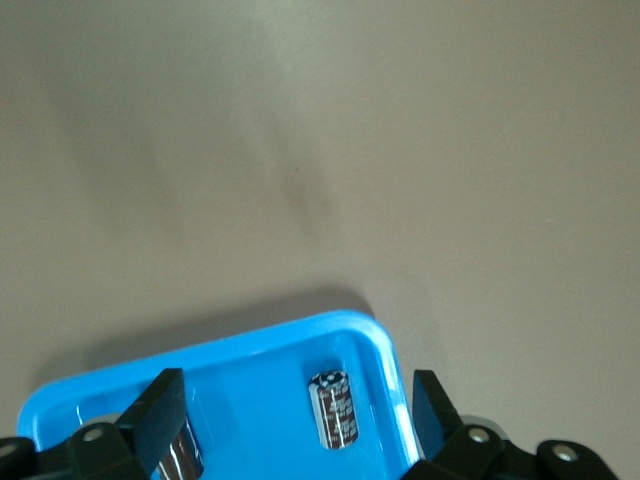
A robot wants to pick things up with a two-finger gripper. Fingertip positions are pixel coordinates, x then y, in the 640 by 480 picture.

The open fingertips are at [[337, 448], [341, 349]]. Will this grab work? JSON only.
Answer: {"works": true}

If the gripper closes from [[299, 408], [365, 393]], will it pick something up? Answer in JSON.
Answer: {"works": true}

